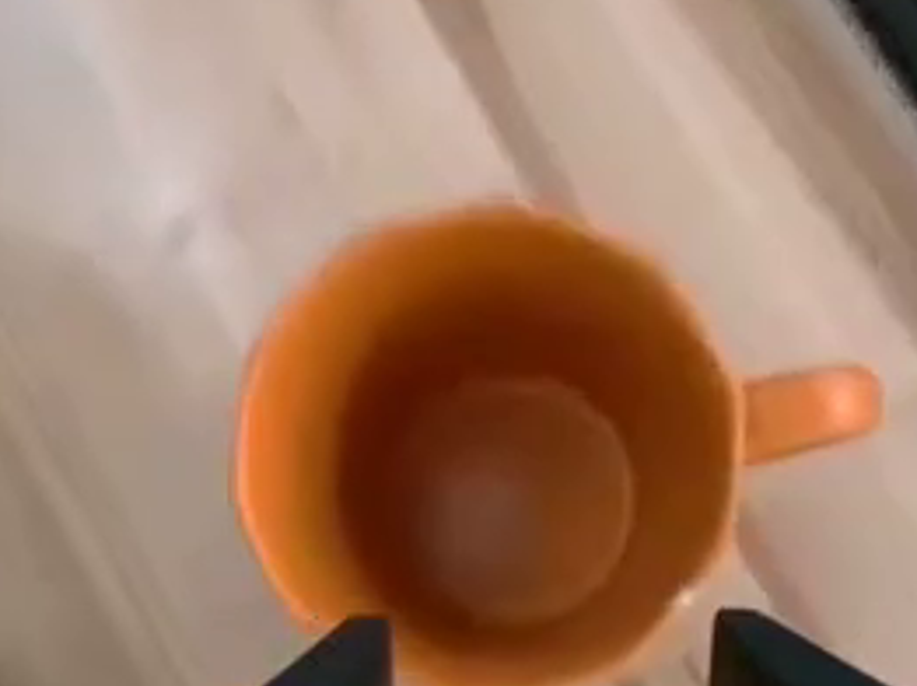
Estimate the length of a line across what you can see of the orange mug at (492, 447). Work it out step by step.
Actual size: about 8.5 cm
Edge pixels: (309, 623), (665, 282)
Apparent size = sqrt((665 - 309)^2 + (623 - 282)^2) = 493 px
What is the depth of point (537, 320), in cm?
24.1
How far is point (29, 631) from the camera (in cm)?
29.7
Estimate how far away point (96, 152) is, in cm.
31.2
